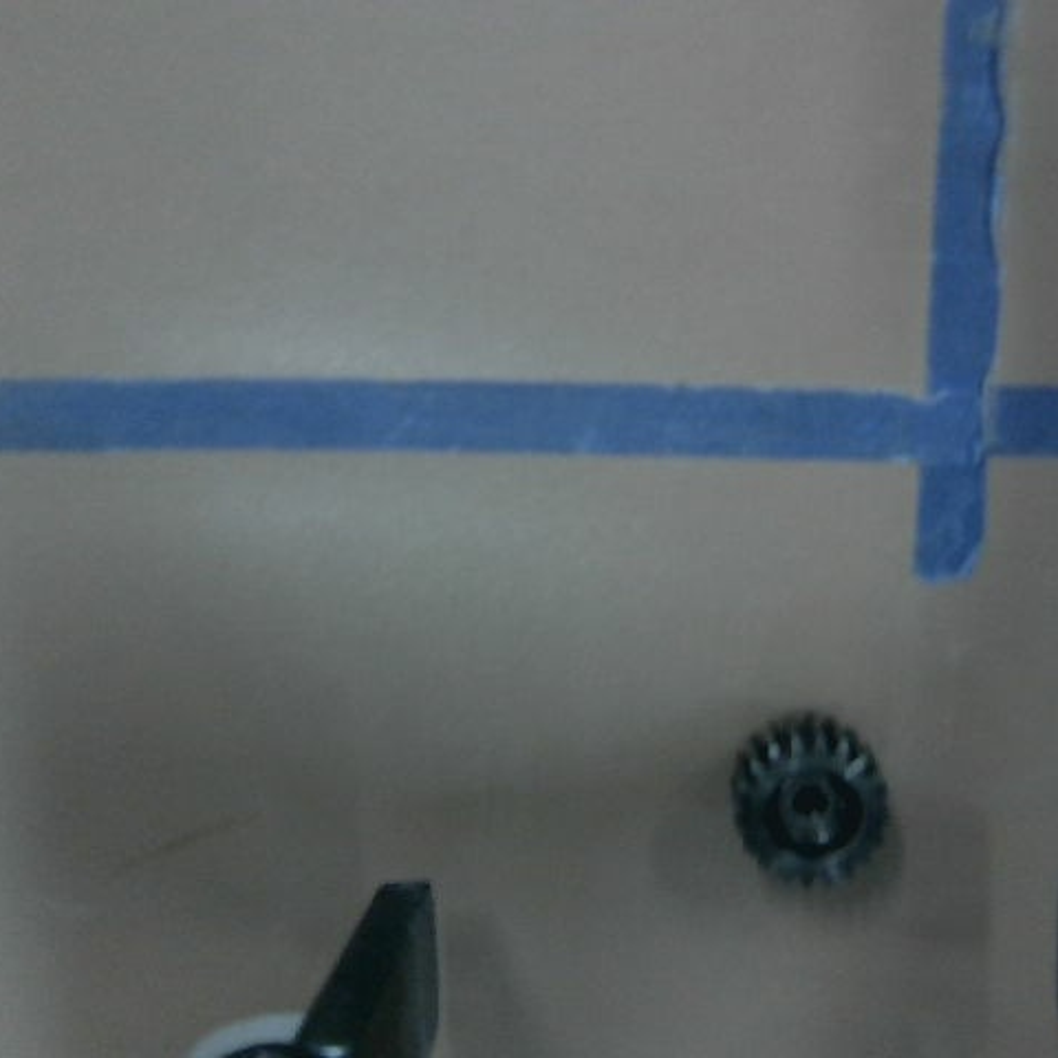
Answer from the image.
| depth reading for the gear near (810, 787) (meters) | 0.147 |
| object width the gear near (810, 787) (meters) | 0.022 |
